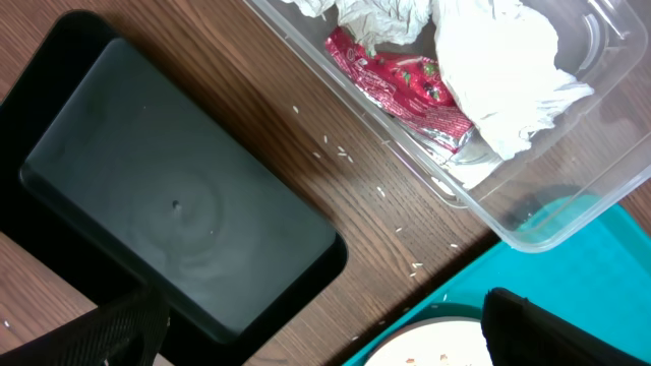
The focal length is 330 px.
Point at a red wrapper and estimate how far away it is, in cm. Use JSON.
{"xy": [397, 77], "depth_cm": 23.5}
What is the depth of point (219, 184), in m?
0.288
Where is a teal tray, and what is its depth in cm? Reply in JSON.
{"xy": [584, 280], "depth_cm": 29.1}
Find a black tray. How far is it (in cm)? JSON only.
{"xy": [71, 243], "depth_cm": 29.6}
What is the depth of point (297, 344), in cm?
32.1
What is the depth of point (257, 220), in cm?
29.3
